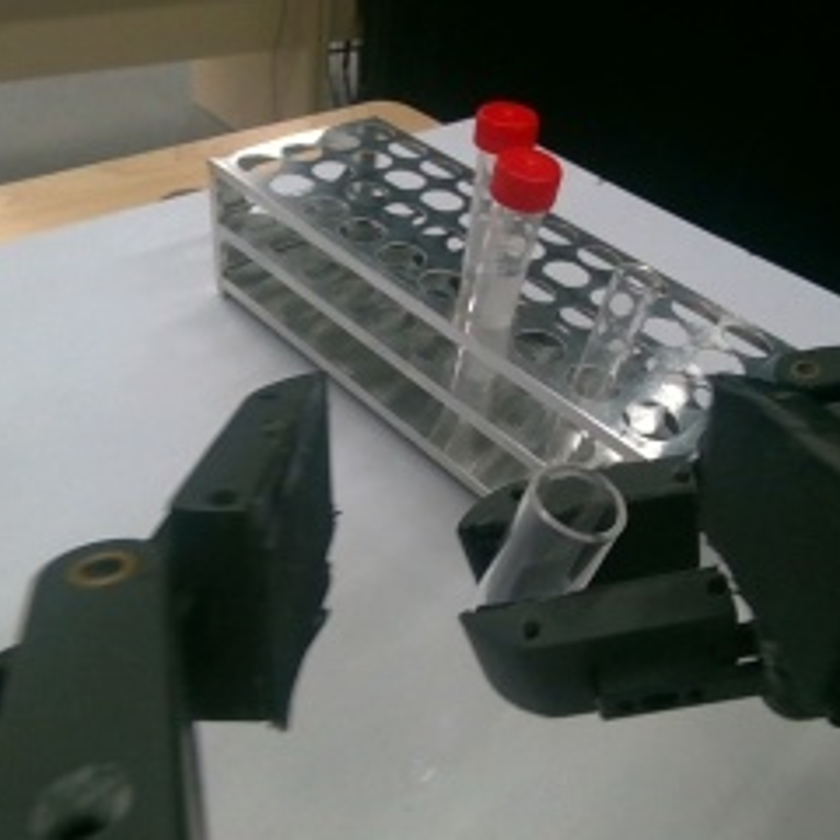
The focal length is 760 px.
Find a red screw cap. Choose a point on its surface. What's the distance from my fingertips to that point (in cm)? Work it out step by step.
Where the fingertips would meet: pixel (508, 433), depth ≈ 11.2 cm
Red screw cap: pixel (526, 173), depth ≈ 22.6 cm
Ahead = object depth − fingertip depth = 22.6 − 11.2 = 11.4 cm
Right of the fingertips ≈ 1.6 cm
Down from the fingertips ≈ -7.5 cm
Straight-line distance = √(ahead² + right² + down²) = √(11.4² + 1.6² + (-7.5)²) = 13.7 cm
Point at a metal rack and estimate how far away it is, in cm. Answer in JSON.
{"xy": [341, 201], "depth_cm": 32.4}
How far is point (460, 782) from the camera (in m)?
0.224
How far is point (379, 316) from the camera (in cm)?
31.3
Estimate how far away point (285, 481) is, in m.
0.081
